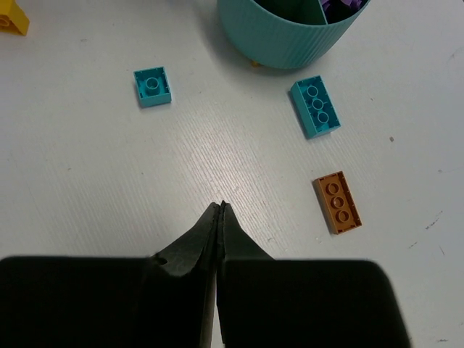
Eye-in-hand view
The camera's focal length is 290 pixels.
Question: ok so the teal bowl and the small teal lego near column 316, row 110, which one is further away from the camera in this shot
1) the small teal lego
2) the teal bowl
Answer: 1

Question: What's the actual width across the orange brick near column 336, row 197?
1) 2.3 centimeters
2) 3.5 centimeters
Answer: 2

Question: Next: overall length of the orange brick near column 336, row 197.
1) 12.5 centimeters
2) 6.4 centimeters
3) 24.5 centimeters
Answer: 2

